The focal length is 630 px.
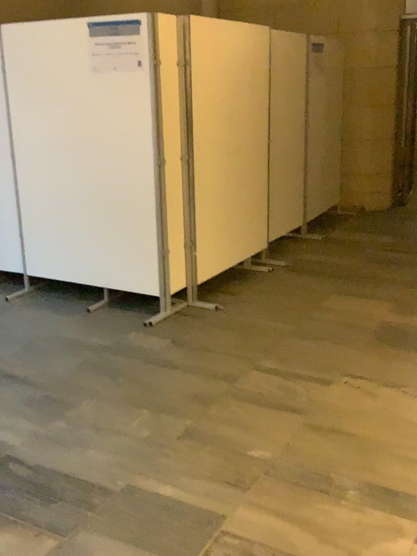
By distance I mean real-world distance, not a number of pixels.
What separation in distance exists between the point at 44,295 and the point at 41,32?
1.85 metres

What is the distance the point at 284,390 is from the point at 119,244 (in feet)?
5.51

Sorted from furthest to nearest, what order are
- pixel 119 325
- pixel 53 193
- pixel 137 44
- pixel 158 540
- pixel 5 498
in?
pixel 53 193 → pixel 119 325 → pixel 137 44 → pixel 5 498 → pixel 158 540

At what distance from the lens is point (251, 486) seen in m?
2.47

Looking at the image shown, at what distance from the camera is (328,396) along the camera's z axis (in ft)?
10.3

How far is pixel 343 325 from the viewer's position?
405 centimetres

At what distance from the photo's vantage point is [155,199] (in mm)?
4064

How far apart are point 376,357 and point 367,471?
3.63 feet

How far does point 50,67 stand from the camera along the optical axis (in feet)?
13.7

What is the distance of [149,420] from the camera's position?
2971 mm

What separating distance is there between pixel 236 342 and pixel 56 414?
3.99 feet

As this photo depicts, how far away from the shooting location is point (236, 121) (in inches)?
186

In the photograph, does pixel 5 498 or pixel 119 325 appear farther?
pixel 119 325

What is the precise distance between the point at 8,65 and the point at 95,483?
3.09 metres

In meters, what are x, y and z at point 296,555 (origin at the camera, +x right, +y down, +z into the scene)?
(0.28, 0.90, 2.12)

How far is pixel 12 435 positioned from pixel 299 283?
260cm

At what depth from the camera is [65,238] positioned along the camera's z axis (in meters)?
4.55

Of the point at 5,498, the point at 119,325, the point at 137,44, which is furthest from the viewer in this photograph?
the point at 119,325

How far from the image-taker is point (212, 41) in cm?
428

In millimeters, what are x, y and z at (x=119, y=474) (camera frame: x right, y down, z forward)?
(-354, 780, 2564)

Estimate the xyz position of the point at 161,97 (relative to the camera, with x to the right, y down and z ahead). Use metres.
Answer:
(-0.30, -1.13, 3.93)

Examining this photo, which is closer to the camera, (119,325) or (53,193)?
(119,325)
